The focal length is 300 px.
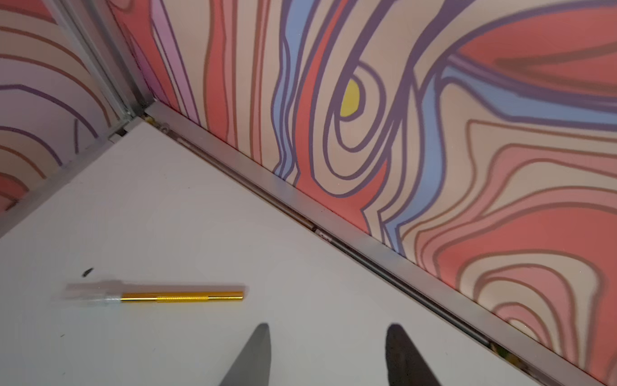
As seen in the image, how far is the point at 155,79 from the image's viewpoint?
1.091ft

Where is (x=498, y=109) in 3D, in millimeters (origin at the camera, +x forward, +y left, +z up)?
(156, -103, 43)

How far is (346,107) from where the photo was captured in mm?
215

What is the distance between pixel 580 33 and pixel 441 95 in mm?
65

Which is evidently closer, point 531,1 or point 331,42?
point 531,1

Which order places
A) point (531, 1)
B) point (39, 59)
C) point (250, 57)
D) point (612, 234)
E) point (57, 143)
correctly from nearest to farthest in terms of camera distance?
point (531, 1), point (612, 234), point (250, 57), point (39, 59), point (57, 143)

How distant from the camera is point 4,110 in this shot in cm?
29.1

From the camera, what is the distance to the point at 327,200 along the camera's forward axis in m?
0.314

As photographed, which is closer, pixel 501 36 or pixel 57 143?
pixel 501 36

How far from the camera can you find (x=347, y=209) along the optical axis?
30.8 centimetres

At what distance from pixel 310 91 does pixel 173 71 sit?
0.163 meters

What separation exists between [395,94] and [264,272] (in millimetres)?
174

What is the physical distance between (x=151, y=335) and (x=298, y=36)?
0.758ft

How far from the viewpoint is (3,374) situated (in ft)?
0.755

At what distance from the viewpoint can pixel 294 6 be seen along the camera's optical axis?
0.179 meters

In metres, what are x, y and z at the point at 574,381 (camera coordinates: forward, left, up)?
(0.248, -0.222, -0.146)

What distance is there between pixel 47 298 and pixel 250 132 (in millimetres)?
202

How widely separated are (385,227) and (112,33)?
324mm

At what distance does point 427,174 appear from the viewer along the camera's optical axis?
0.717 ft

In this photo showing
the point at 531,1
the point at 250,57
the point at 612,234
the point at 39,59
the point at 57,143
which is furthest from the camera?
the point at 57,143

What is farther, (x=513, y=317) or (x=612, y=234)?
(x=513, y=317)

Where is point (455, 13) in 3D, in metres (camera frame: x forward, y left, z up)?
(0.134, -0.070, 0.080)

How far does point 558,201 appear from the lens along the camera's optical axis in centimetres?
17.5
